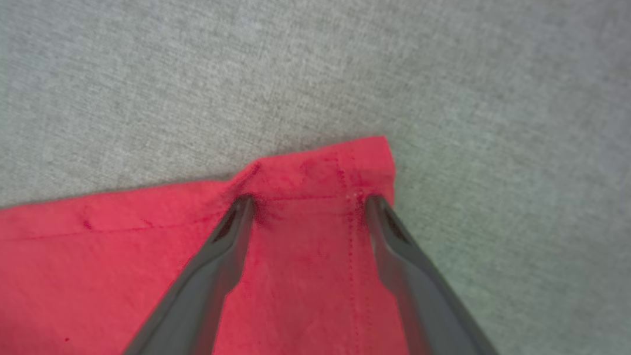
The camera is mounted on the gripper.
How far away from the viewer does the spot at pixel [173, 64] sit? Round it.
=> 4 in
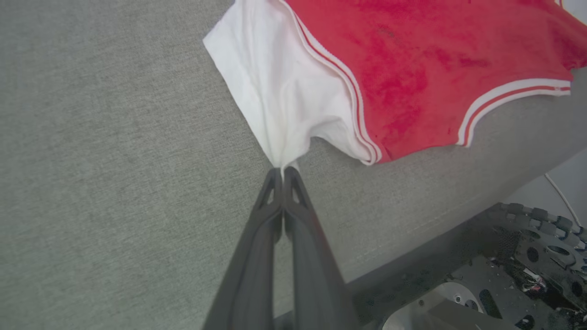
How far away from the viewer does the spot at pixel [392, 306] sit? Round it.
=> 13 in
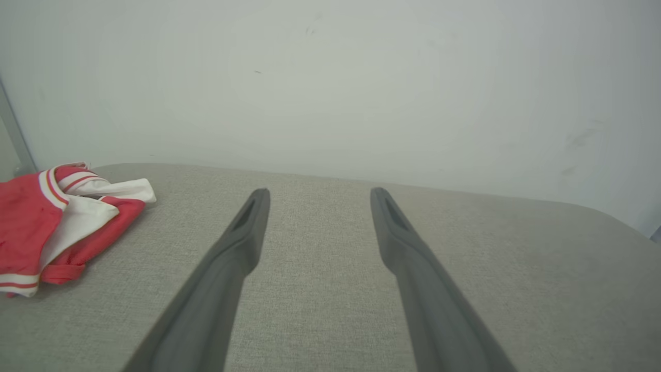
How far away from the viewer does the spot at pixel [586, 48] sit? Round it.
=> 21 in
